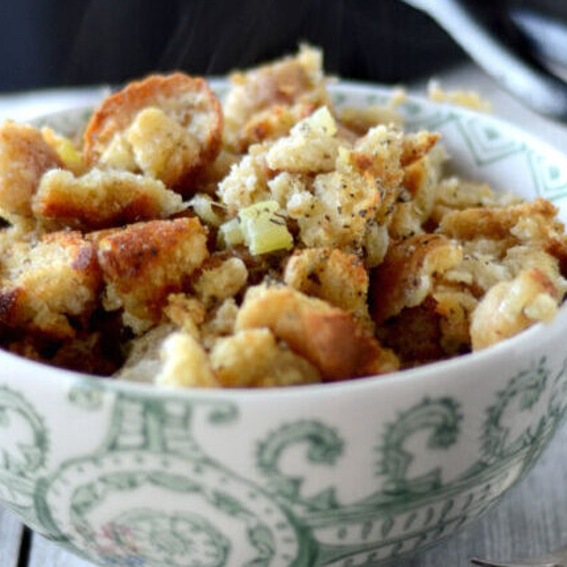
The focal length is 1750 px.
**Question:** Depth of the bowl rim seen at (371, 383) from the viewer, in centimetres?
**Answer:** Approx. 32.7 cm.

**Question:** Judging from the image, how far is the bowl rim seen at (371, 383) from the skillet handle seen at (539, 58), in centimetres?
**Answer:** Approx. 15.1 cm.

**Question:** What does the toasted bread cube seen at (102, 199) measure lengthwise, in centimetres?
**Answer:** Approx. 3.2 cm.

